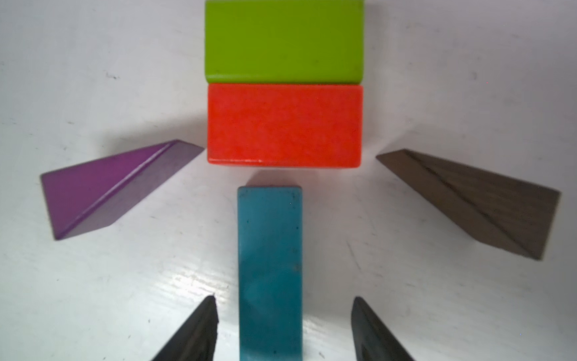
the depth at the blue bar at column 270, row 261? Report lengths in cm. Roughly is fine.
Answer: Roughly 10 cm from the viewpoint.
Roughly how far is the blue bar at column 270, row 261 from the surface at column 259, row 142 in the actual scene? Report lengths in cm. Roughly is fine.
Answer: roughly 5 cm
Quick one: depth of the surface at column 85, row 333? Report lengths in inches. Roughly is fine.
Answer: The depth is 4 in.
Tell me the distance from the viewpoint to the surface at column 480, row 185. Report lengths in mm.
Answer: Somewhere near 90 mm.
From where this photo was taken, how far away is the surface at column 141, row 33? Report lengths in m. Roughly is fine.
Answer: It's about 0.11 m away.
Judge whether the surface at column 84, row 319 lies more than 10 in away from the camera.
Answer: Nope
